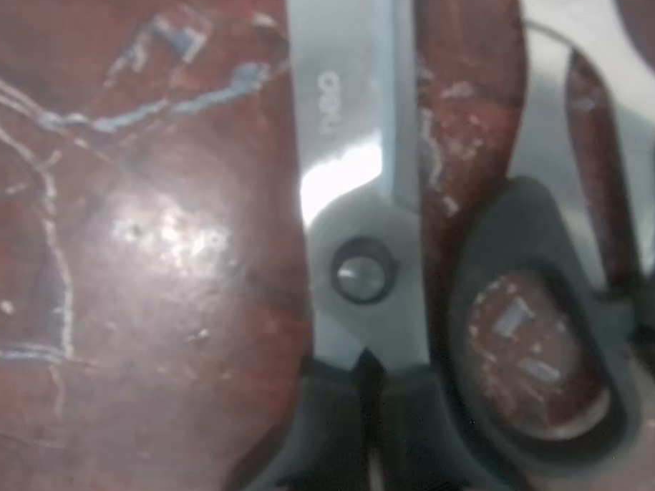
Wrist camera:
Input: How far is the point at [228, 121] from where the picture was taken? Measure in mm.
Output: 70 mm
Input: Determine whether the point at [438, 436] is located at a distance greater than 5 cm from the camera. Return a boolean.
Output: True
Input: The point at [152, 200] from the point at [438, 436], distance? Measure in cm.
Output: 5.7 cm
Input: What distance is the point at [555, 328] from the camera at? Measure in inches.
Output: 3.1 in
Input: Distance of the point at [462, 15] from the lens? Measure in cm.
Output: 6.2 cm
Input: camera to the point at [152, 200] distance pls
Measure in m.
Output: 0.075 m
